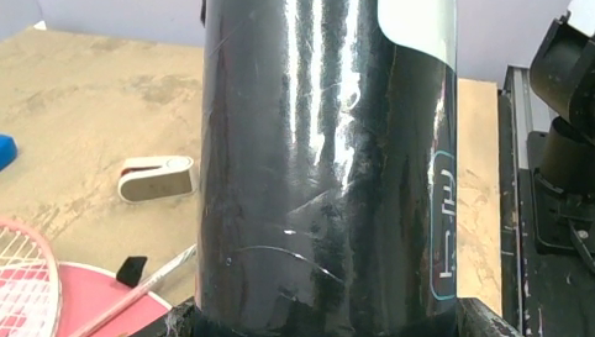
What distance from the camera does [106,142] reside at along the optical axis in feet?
1.904

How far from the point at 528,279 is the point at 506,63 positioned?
0.428 m

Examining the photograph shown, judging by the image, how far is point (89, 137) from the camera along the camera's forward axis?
0.588 metres

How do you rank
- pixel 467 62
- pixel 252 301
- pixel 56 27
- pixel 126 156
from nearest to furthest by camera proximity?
pixel 252 301
pixel 126 156
pixel 467 62
pixel 56 27

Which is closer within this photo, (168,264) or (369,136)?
(369,136)

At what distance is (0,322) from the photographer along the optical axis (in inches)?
13.84

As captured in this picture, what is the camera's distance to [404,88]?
108mm

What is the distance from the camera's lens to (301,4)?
0.355 feet

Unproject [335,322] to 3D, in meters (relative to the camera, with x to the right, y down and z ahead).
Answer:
(0.007, 0.029, 0.099)

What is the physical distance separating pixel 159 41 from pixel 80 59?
0.145 metres

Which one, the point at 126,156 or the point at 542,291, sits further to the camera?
the point at 126,156

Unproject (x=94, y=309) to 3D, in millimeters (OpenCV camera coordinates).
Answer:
(-131, 92, 357)

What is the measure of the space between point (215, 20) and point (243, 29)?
0.011 metres

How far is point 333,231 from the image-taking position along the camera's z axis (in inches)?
3.97

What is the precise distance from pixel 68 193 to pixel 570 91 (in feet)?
1.424

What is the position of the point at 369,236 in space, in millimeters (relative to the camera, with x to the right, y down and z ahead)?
(14, 13, 102)

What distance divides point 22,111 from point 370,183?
24.69 inches

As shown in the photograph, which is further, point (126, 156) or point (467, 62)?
point (467, 62)

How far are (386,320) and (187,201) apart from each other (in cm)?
40.4

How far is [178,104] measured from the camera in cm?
65.5

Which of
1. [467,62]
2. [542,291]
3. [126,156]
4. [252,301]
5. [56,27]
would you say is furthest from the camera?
[56,27]

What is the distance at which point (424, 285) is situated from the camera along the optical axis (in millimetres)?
106

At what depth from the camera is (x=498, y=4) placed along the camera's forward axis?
690mm
